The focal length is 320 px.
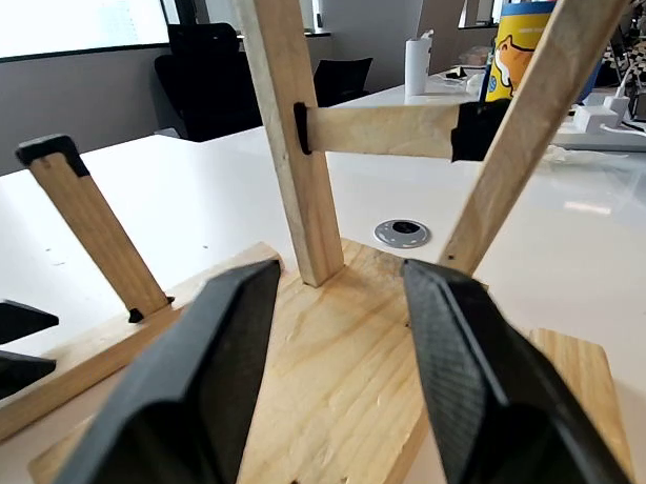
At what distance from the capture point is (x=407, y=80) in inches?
45.02

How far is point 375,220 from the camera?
37.0cm

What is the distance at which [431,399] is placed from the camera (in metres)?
0.08

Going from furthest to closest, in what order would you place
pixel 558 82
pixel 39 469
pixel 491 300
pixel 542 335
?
pixel 542 335, pixel 39 469, pixel 558 82, pixel 491 300

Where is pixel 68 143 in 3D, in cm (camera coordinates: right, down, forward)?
(-14.0, -5.4, 18.3)

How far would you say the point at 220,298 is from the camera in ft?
0.24

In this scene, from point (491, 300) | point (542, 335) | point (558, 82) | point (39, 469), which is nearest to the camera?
point (491, 300)

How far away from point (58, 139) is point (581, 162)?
0.62 metres

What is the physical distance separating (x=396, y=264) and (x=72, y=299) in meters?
0.28

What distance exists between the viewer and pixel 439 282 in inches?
2.93

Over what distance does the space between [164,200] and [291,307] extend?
342 millimetres

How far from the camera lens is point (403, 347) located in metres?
0.18

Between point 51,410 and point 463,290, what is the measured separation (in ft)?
0.80

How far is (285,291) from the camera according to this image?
0.759 ft

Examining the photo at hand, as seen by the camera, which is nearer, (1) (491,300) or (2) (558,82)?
(1) (491,300)

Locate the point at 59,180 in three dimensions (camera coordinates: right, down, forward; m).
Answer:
(-0.145, -0.034, 0.183)

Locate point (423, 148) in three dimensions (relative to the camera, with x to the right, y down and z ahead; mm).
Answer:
(49, -45, 157)

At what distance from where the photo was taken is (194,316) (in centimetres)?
6.9

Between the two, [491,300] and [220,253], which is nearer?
[491,300]

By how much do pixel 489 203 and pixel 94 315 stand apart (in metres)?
0.30

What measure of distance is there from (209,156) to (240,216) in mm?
310

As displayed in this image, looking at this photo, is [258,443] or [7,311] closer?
[258,443]

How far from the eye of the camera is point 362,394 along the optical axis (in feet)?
0.51
